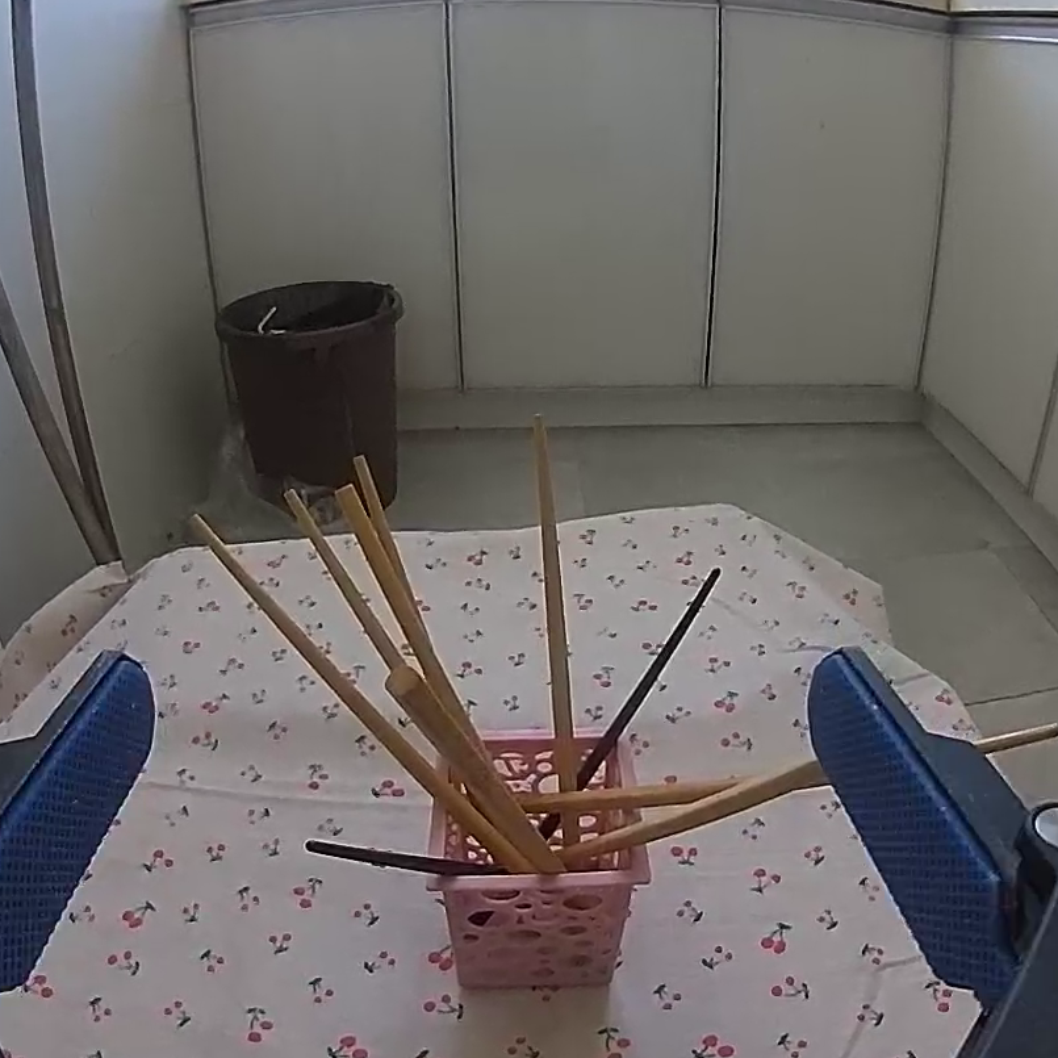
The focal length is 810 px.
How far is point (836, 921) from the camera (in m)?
0.303
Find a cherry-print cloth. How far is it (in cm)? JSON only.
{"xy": [239, 1015], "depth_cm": 27.3}
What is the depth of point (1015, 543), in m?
0.994
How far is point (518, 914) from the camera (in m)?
0.256
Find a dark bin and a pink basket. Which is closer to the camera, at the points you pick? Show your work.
Dark bin: pixel (313, 351), depth ≈ 98.9 cm
Pink basket: pixel (518, 932), depth ≈ 26.4 cm
Comparison: 26.4 < 98.9
Closer: pink basket
